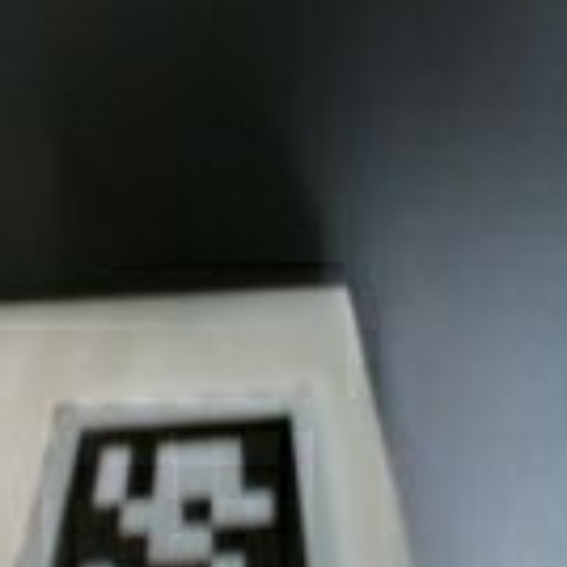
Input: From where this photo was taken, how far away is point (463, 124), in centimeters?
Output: 7.4 cm.
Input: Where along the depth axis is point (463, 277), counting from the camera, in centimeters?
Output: 7.8 cm.
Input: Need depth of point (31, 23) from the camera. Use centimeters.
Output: 7.1 cm.
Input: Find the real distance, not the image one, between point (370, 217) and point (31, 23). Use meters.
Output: 0.039 m.
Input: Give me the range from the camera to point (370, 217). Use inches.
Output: 3.0 in.
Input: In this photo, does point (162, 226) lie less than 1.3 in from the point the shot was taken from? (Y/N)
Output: N.
